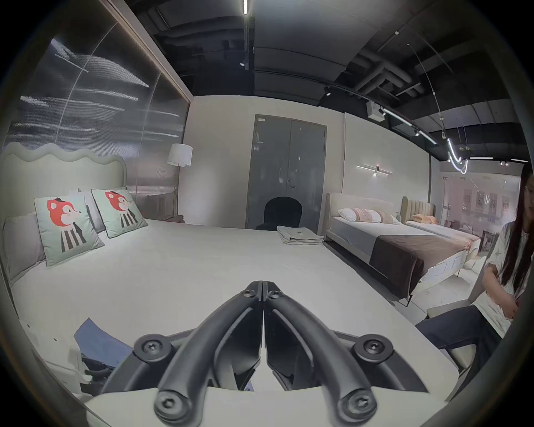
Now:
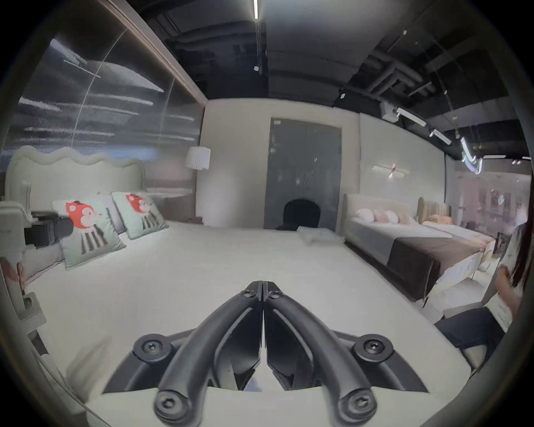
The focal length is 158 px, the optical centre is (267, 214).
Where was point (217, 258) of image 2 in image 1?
[193, 256]
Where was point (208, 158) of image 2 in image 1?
[190, 155]
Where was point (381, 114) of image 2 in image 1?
[367, 113]
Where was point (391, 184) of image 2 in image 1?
[375, 184]
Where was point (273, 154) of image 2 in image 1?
[256, 152]
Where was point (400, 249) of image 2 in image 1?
[382, 248]
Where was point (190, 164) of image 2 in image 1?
[172, 162]
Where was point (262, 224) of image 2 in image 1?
[244, 223]
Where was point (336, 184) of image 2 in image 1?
[319, 182]
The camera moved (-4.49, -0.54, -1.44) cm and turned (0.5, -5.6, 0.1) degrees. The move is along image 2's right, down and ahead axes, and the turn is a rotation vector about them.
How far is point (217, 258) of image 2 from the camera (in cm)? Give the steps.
Same point in image 1: (193, 256)
Lens distortion: too large to triangulate
Depth by eye ≈ 76.1 cm
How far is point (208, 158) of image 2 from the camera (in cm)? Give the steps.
Same point in image 1: (190, 155)
Lens distortion: too large to triangulate
Depth by eye ≈ 218.2 cm
